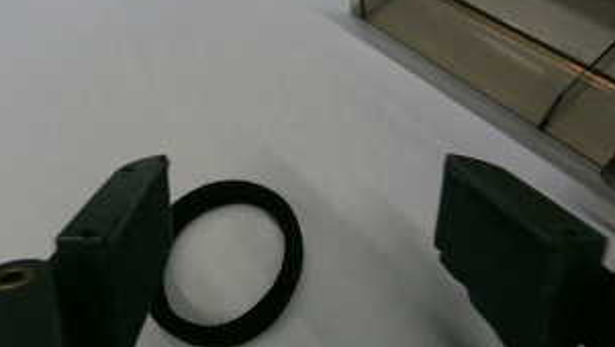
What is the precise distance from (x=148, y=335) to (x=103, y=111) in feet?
0.284

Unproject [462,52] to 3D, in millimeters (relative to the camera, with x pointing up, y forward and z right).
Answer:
(38, 140, 48)

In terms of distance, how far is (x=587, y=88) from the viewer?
0.377 feet

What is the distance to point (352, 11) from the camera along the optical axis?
0.171 meters

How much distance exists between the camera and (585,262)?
0.221ft

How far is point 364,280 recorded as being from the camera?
12.3 cm

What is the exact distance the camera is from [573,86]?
0.387ft

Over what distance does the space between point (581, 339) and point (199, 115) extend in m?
0.125

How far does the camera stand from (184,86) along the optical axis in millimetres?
163

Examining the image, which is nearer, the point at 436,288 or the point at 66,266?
the point at 66,266

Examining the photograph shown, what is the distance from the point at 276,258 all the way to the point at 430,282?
0.042 metres

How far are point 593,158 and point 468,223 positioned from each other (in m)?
0.068

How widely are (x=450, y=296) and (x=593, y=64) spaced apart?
0.290 ft

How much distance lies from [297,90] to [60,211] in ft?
0.298

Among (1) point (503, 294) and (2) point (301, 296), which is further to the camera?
(2) point (301, 296)

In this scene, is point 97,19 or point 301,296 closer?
point 301,296

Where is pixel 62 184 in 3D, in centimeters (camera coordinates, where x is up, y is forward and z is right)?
(-0.4, 14.7, -8.5)

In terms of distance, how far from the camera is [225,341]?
115 millimetres

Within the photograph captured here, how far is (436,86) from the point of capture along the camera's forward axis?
15.2 cm

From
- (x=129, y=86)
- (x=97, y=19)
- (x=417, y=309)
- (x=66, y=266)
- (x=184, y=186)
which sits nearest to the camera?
(x=66, y=266)

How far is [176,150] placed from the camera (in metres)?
0.149

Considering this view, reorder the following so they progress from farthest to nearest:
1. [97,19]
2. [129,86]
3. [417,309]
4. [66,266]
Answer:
1. [97,19]
2. [129,86]
3. [417,309]
4. [66,266]

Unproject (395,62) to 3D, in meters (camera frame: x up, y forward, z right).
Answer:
(0.040, 0.159, 0.031)
